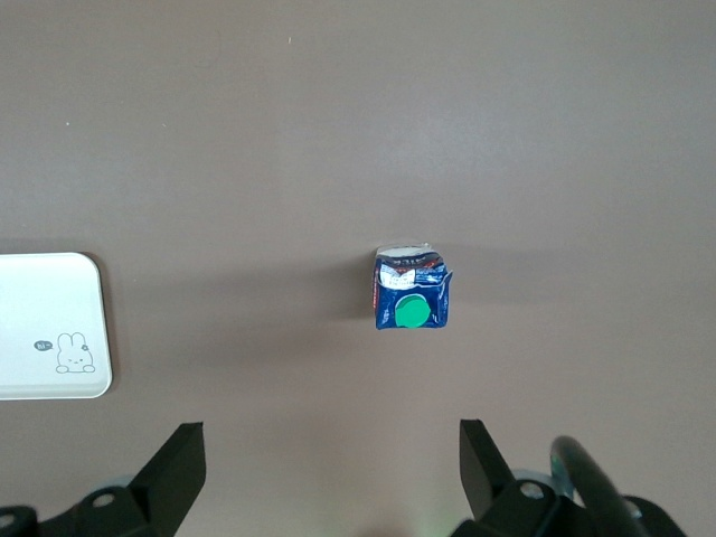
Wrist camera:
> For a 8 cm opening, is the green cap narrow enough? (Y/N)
Y
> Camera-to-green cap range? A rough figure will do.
about 41 cm
